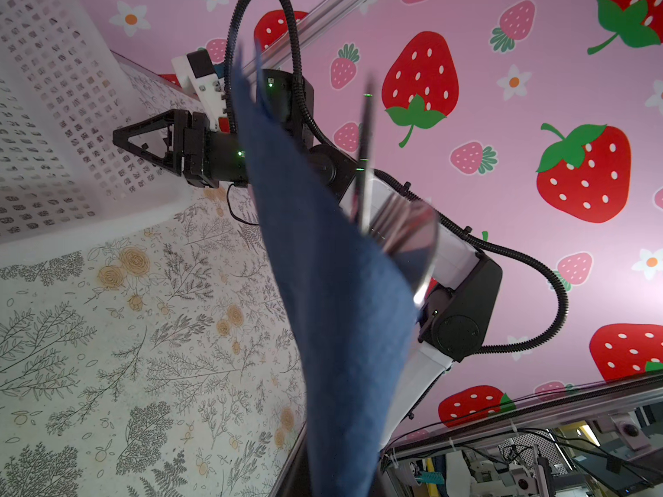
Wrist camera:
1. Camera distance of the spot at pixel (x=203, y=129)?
about 0.341 meters
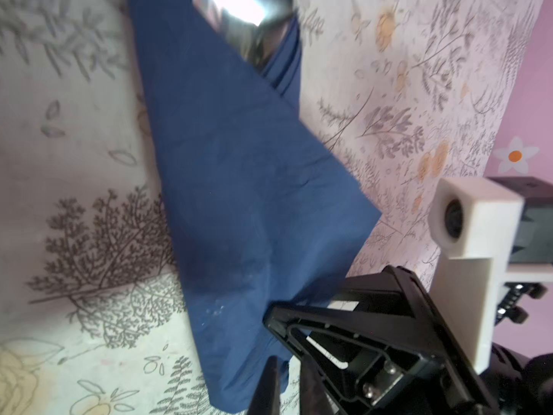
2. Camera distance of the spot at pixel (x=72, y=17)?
about 0.074 meters
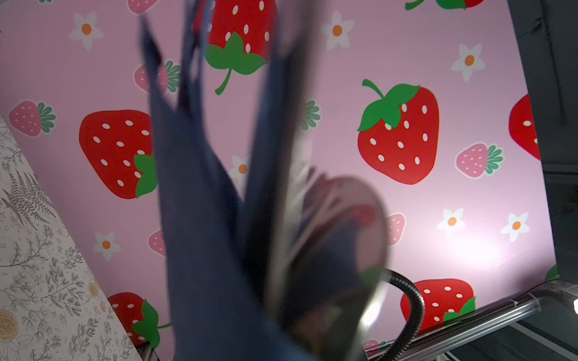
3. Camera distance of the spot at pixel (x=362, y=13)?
about 0.674 meters
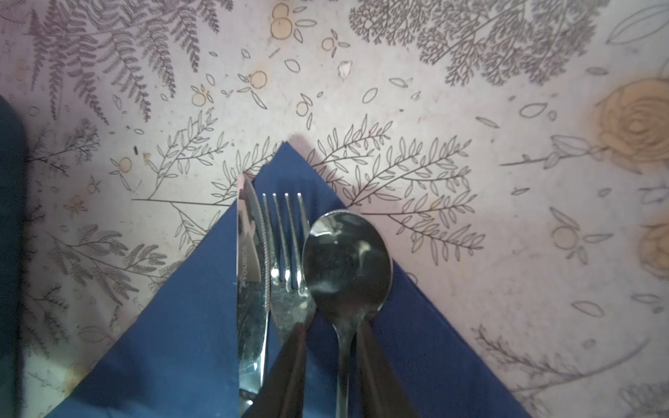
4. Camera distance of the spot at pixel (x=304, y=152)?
about 0.106 meters
